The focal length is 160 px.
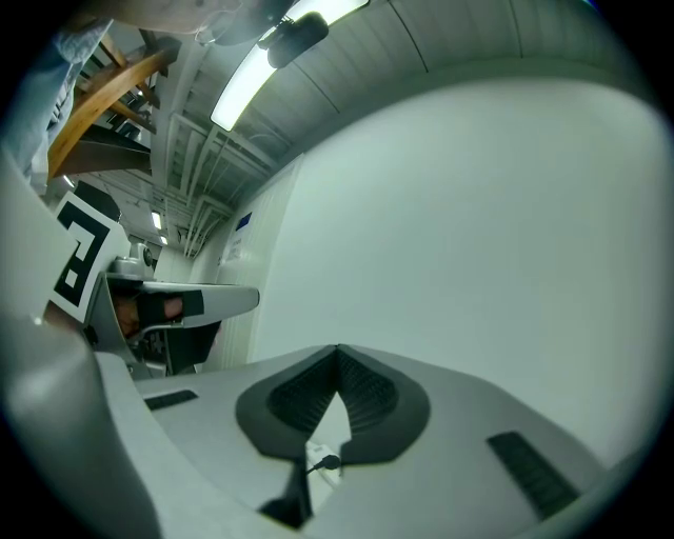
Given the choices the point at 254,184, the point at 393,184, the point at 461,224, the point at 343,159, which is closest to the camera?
the point at 461,224

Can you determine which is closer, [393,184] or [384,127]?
[393,184]

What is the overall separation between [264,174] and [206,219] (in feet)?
3.61

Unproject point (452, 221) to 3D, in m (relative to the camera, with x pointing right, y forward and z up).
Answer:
(0.245, 0.293, 0.097)

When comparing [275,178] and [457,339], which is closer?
[457,339]

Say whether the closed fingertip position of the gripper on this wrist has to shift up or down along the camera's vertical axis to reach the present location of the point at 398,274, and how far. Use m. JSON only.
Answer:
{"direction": "up", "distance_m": 0.036}

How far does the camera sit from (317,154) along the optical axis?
30.48 inches

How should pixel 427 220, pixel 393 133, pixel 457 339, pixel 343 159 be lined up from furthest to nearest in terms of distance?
1. pixel 343 159
2. pixel 393 133
3. pixel 427 220
4. pixel 457 339

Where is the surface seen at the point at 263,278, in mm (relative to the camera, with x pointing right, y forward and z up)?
(-318, 640, -51)

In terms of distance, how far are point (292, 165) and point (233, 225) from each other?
0.77 meters

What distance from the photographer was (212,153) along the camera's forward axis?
953mm

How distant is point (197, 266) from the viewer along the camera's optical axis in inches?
76.17

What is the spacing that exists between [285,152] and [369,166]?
105.4 cm

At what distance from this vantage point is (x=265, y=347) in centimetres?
49.9

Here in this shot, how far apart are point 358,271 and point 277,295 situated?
32.9 centimetres

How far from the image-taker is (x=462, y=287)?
0.25 meters

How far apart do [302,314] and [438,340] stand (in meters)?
0.35

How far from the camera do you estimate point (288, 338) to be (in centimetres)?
45.6

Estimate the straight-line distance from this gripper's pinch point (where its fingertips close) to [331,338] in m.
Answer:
0.29

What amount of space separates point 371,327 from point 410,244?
0.20m

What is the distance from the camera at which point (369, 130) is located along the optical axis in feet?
1.91

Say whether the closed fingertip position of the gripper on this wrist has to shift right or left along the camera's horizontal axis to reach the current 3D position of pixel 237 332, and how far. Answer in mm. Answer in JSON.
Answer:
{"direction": "left", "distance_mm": 470}

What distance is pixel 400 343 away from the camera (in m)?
0.28

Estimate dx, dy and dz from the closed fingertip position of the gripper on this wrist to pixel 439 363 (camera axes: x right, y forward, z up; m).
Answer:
(0.187, 0.123, -0.120)

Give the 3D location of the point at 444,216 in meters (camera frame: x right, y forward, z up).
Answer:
(0.236, 0.305, 0.111)

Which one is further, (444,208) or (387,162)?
(387,162)

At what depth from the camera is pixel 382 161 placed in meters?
0.47
